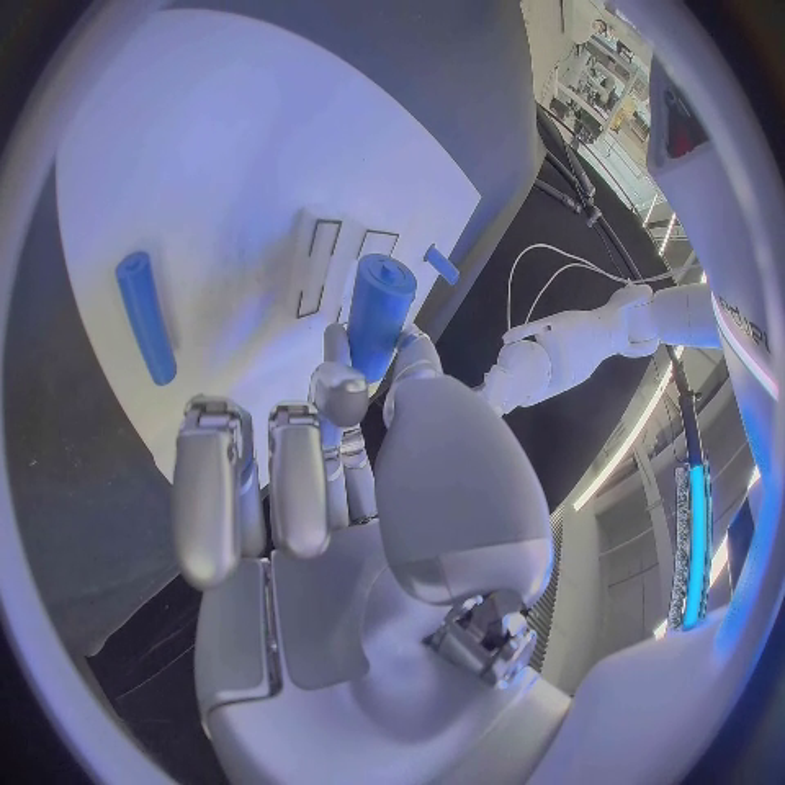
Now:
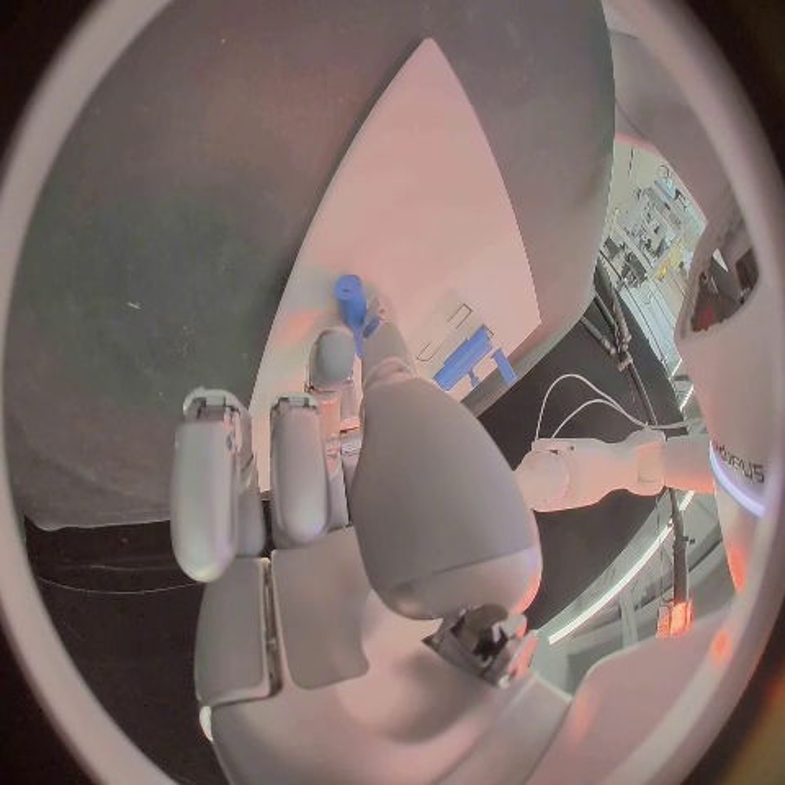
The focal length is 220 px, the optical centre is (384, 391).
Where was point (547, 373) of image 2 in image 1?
[507, 252]
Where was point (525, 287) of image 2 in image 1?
[432, 159]
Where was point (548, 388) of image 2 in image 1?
[512, 266]
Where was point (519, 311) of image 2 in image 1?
[438, 193]
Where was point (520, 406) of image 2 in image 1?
[488, 295]
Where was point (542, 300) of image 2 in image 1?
[468, 170]
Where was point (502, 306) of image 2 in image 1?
[406, 196]
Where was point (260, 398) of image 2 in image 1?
[159, 452]
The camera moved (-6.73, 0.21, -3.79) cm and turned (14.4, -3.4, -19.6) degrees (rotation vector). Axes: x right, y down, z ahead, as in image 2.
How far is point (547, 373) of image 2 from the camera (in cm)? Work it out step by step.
In image 1: (507, 252)
Lens distortion: too large to triangulate
Estimated depth ~ 65.7 cm
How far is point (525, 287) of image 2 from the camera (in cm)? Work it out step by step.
In image 1: (432, 159)
Lens distortion: too large to triangulate
Estimated depth ~ 20.9 cm
